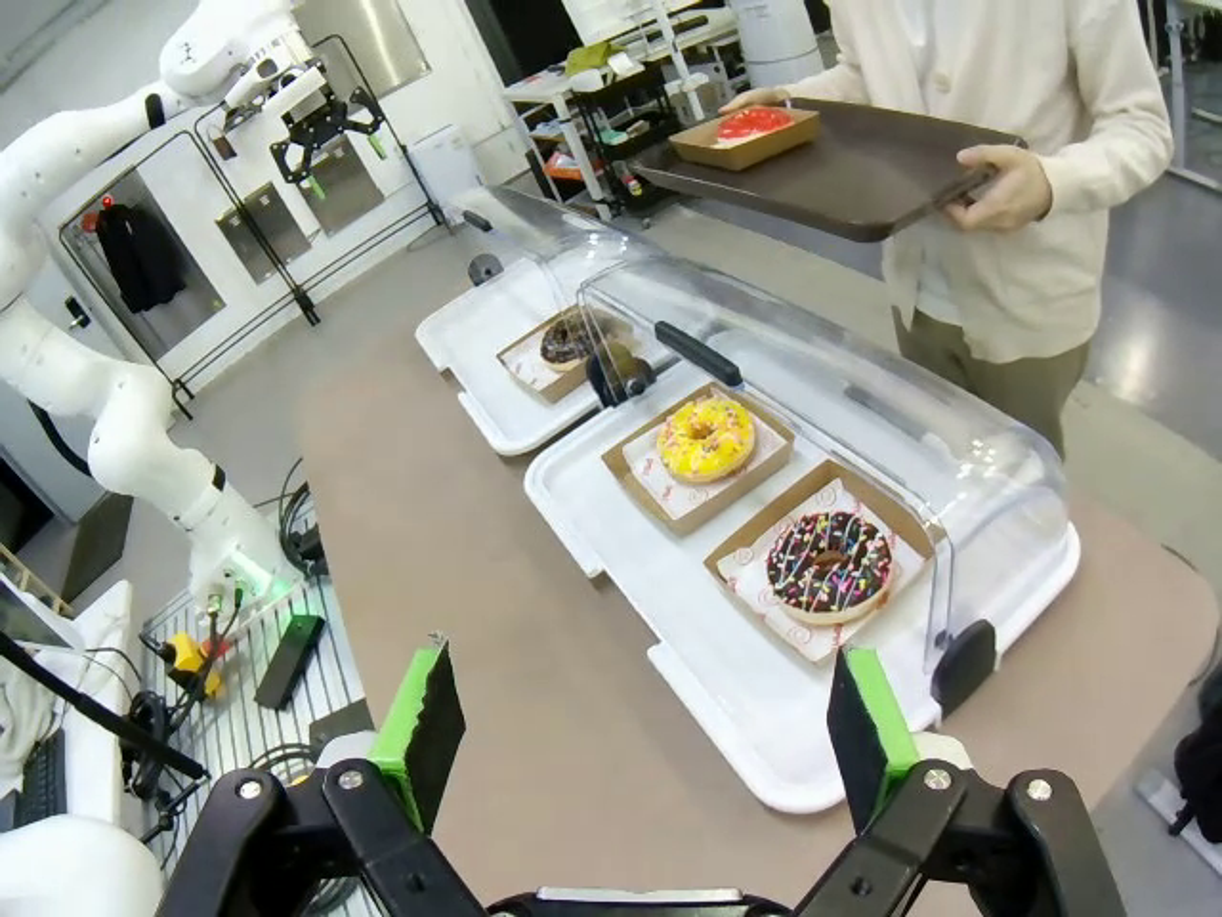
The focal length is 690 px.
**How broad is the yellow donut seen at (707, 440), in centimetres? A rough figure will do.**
9

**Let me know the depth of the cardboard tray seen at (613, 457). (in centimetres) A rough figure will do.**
67

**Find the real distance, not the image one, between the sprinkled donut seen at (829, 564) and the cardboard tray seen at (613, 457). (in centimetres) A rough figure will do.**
26

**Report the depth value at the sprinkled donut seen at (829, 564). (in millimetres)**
488

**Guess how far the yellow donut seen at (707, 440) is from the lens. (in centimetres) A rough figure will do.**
63

